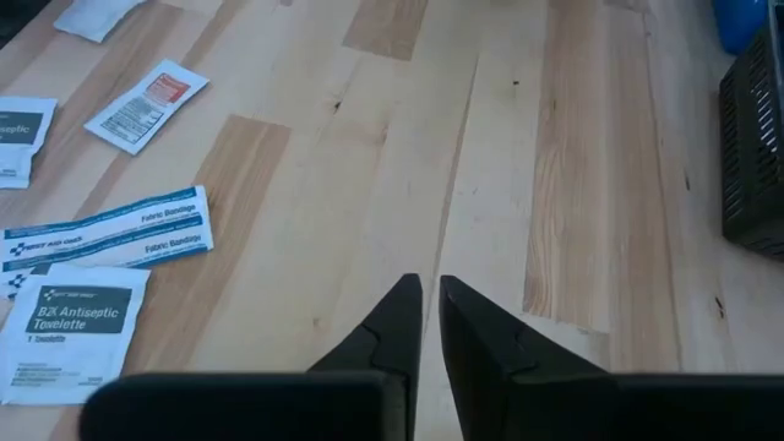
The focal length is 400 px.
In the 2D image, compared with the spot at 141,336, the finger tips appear higher.
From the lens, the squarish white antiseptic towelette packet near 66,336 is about 6 inches away.
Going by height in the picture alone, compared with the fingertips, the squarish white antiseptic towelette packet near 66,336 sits lower.
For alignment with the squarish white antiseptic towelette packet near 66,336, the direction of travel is left.
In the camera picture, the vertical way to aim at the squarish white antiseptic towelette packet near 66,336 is down.
